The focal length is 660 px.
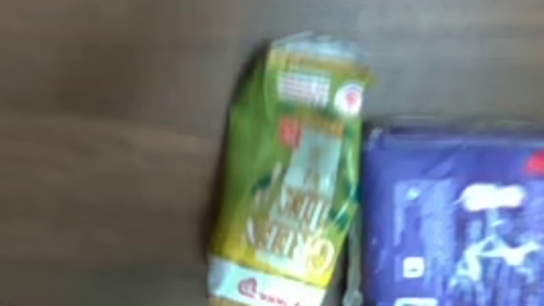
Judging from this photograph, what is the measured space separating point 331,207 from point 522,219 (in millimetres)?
90

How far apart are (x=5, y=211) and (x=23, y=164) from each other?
0.082 feet

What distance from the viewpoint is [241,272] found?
0.317 m

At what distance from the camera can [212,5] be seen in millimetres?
340

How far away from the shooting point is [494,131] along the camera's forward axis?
31.0 centimetres

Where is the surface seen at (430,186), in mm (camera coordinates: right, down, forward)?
(73, 15, 297)

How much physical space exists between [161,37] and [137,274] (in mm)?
121

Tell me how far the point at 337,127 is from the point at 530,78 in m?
0.126

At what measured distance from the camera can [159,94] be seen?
34.5 centimetres

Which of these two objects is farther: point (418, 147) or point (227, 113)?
point (227, 113)

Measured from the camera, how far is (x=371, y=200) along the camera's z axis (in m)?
0.304

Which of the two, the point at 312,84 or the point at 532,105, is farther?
the point at 532,105

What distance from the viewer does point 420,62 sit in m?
0.346

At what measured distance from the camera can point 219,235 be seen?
0.323 meters

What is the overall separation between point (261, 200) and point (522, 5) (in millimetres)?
176

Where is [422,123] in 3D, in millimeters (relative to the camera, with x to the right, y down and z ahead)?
(82, -16, 350)

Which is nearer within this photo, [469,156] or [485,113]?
[469,156]

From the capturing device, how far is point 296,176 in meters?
0.322

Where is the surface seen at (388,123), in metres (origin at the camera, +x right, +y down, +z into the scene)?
(0.063, -0.016, 0.350)

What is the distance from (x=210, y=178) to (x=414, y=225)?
0.363ft

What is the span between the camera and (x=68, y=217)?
351 mm
